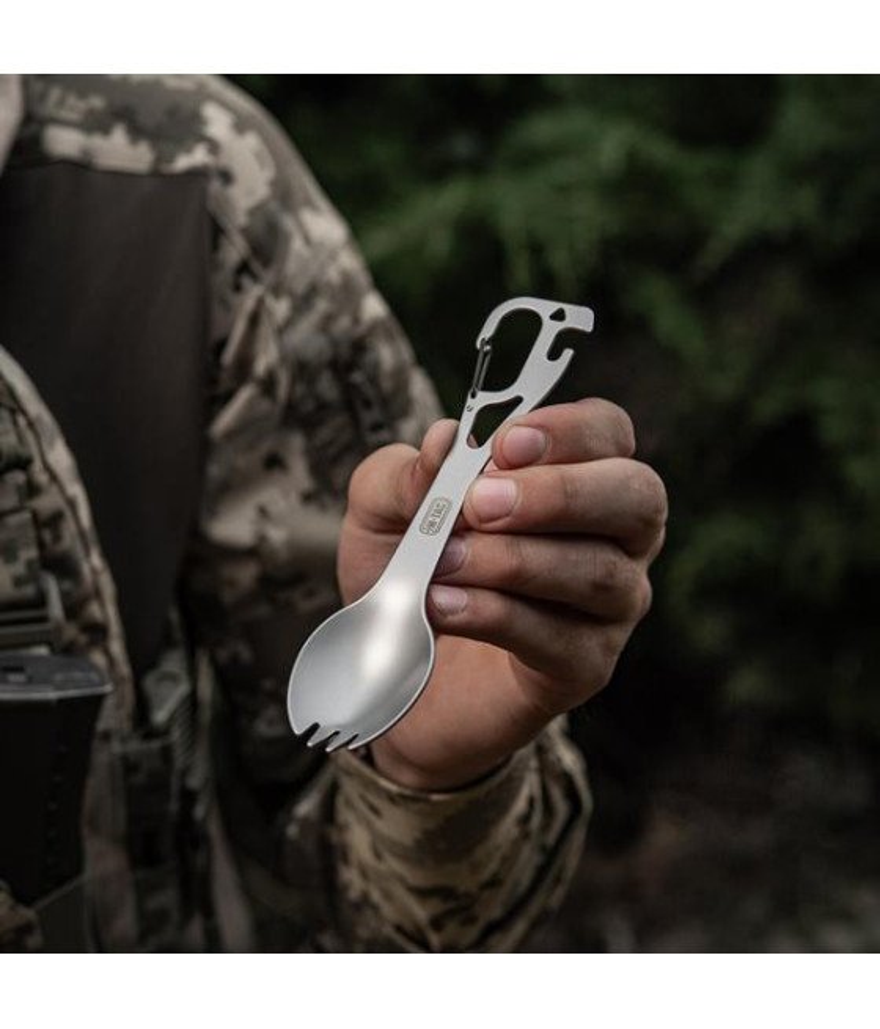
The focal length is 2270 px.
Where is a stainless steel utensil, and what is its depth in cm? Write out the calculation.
Location: (392, 611)
Edges: (319, 743), (555, 303)
Size in the image = sqrt((555 - 319)^2 + (743 - 303)^2) = 499 px
Actual size: about 16.3 cm
Depth = focal length * actual size / size in the image = 2270 * 16.3 / 499 = 74.2 cm
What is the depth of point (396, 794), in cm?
108.6
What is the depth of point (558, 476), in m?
0.793
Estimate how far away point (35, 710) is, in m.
1.079
